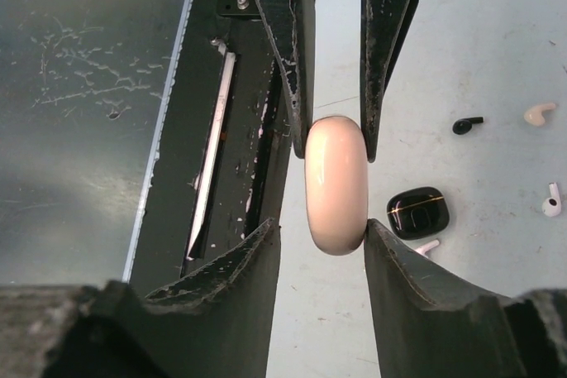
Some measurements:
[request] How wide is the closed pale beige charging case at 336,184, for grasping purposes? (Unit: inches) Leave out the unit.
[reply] 0.9
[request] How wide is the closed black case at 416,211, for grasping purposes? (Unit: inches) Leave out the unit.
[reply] 2.0
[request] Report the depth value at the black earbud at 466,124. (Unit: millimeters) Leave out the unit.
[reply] 336
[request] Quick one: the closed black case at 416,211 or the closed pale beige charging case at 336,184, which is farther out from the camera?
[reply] closed black case
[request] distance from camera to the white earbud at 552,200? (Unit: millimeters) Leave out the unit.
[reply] 311
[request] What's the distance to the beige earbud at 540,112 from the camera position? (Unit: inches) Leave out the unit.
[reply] 12.9
